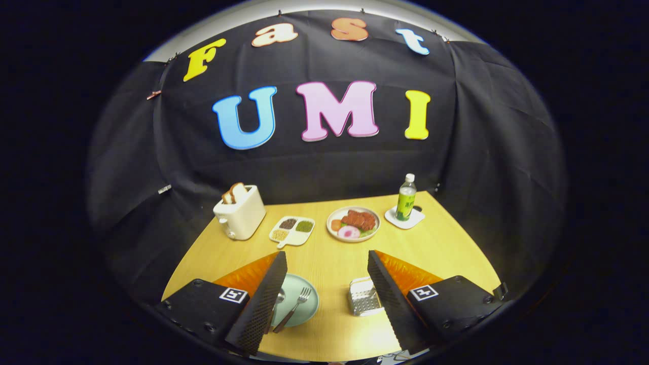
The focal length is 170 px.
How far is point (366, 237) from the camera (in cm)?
51.7
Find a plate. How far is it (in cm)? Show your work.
Location: (338, 213)
Edge pixels: (326, 224), (380, 224)
Span in the image = 380 - 326 = 54 px
True span ≈ 20.0 cm
Distance = focal length * true span / span in the image = 170 * 20.0 / 54 = 63.0 cm
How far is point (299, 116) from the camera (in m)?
0.621
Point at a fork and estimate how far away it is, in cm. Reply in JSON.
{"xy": [302, 298], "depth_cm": 33.3}
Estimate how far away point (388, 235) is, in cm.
53.3
